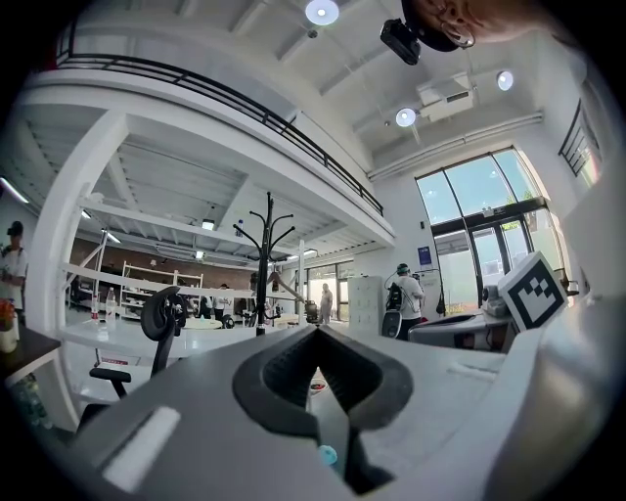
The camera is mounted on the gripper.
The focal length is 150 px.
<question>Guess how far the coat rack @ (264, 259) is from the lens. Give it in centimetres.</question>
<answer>79.2</answer>
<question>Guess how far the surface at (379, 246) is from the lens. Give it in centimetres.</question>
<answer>404.8</answer>
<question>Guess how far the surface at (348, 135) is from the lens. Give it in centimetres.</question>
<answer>347.1</answer>
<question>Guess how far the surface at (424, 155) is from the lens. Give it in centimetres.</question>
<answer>316.4</answer>
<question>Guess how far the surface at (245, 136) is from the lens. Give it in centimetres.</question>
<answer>116.6</answer>
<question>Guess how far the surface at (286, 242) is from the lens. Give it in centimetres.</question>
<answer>396.1</answer>
